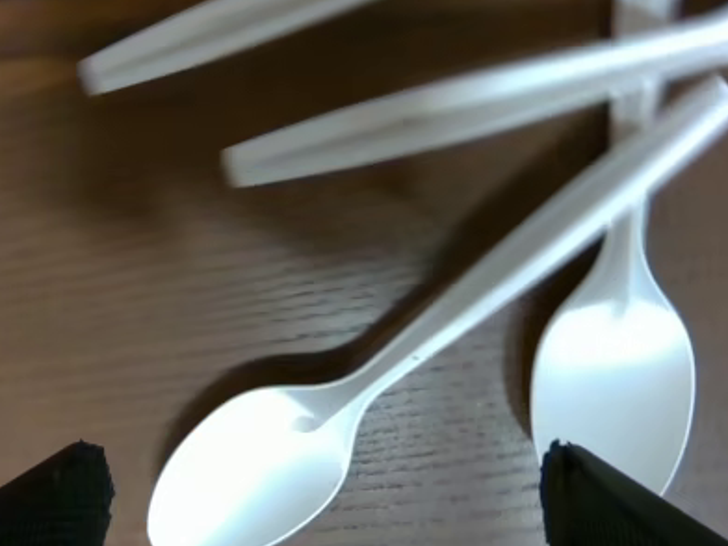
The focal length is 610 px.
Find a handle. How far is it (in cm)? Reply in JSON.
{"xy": [634, 169], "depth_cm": 12.4}
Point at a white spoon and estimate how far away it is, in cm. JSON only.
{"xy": [253, 474], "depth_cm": 15.1}
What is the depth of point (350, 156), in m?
0.129
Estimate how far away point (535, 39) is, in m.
0.128
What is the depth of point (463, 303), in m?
0.136
